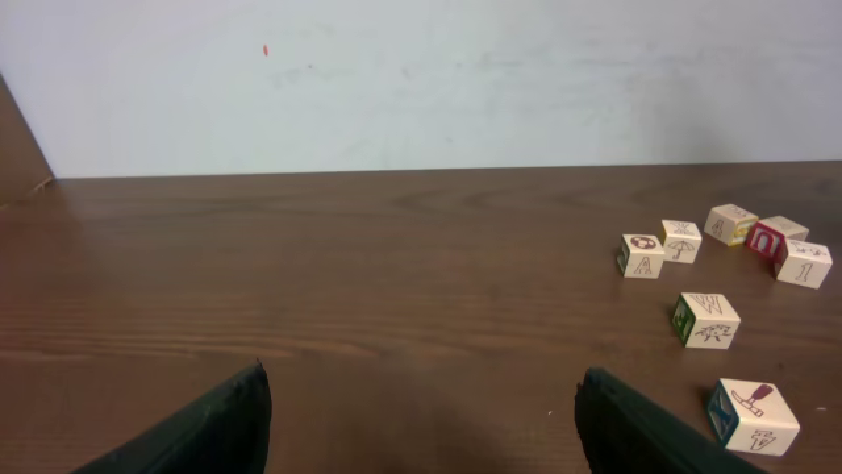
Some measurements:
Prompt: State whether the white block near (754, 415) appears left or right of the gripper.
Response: right

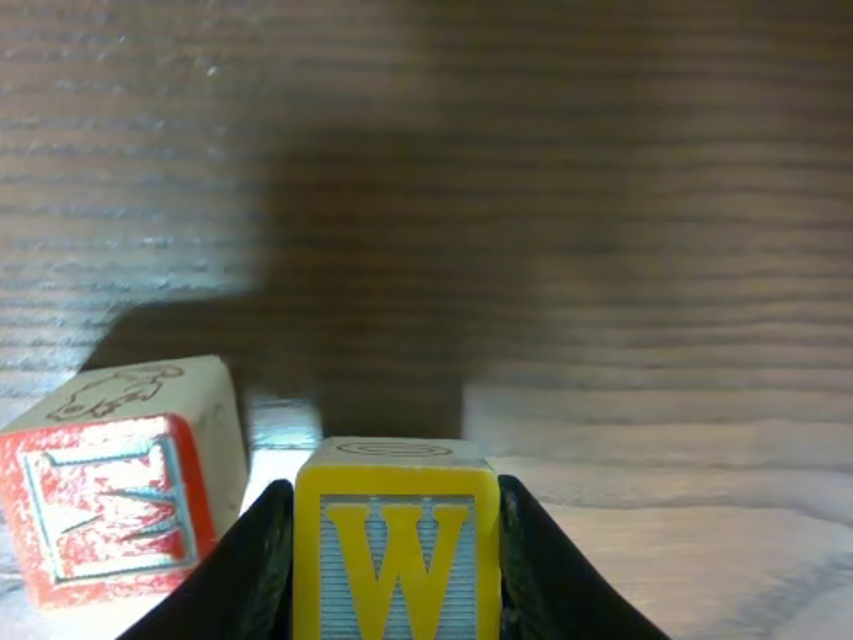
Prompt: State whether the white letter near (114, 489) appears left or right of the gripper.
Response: left

